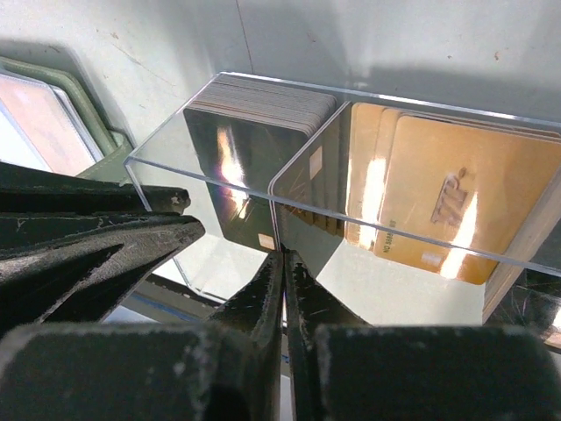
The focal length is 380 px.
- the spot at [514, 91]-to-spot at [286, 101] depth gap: 24 mm
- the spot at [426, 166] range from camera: 140 mm
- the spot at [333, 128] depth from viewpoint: 140 mm
